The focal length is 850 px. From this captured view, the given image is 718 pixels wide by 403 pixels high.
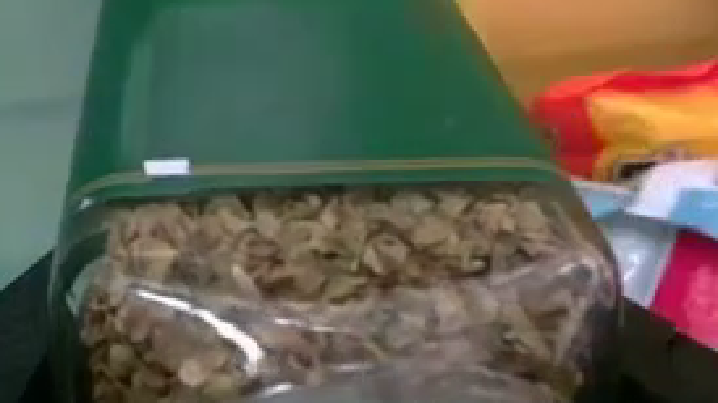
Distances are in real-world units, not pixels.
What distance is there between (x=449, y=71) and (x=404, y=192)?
0.02 metres

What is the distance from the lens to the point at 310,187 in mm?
70

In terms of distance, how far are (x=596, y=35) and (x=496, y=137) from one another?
0.16 m

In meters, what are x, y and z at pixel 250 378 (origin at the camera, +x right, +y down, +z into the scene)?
(-0.008, 0.013, 0.062)

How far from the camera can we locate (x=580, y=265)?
0.07 metres

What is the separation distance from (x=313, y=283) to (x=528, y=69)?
0.17 metres

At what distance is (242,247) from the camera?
67mm

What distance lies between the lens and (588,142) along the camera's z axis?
0.20 metres

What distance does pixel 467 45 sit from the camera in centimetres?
9.3

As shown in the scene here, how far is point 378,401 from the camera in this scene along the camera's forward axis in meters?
0.06

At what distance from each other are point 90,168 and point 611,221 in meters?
0.14

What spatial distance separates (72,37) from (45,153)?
0.03m

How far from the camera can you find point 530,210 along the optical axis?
2.91 inches

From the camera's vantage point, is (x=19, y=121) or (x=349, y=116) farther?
(x=19, y=121)

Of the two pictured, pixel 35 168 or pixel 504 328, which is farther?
pixel 35 168

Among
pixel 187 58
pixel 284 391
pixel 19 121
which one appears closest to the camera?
pixel 284 391

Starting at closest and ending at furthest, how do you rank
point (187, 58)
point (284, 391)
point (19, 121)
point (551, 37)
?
1. point (284, 391)
2. point (187, 58)
3. point (19, 121)
4. point (551, 37)

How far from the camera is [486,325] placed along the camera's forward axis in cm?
6.9

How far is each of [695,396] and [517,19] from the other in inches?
6.42

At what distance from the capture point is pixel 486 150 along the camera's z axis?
7.7cm

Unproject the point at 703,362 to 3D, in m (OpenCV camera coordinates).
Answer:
(0.028, 0.013, 0.077)

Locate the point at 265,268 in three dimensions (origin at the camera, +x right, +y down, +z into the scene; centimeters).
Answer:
(-0.7, 0.5, 6.6)

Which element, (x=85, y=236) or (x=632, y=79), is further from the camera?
(x=632, y=79)
